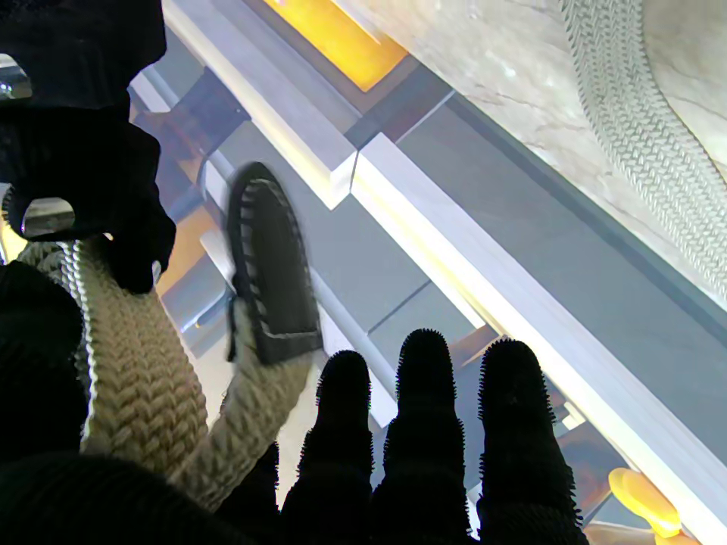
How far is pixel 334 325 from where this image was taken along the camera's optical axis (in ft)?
1.439

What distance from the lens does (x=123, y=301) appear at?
124 millimetres

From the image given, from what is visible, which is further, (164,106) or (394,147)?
(164,106)

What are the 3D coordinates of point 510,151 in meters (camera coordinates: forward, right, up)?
(0.434, 0.145, 0.121)

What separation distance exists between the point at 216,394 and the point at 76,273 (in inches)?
14.74

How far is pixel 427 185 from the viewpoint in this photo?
44.6cm

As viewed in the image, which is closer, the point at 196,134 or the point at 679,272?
the point at 679,272

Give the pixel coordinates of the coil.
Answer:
(138, 378)

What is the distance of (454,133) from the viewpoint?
0.453m

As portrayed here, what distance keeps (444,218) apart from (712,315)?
0.761 feet

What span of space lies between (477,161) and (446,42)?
0.385 ft

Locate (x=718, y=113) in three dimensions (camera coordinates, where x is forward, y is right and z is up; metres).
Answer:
(0.197, 0.154, 0.069)

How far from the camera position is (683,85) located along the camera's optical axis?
199 millimetres

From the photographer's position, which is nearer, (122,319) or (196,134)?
(122,319)

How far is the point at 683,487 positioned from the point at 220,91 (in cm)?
63.6

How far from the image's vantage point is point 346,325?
0.435 meters

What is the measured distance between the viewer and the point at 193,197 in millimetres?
523

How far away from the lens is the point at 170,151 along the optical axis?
1.803ft
